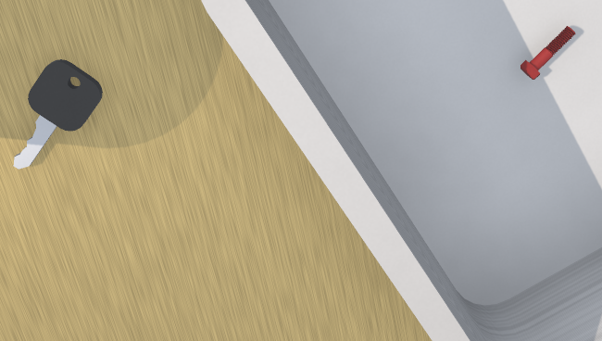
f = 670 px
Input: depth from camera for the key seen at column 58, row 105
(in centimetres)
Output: Depth: 21.7 centimetres.
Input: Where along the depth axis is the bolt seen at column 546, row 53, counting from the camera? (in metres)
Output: It's roughly 0.216 metres from the lens.
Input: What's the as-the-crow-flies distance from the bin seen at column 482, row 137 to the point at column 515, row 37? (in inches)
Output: It's about 1.4 inches.
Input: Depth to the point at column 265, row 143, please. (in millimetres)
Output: Somewhere near 229 millimetres.
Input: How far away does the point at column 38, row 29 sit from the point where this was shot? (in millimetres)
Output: Roughly 211 millimetres from the viewpoint.
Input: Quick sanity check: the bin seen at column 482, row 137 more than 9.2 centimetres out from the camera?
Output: Yep
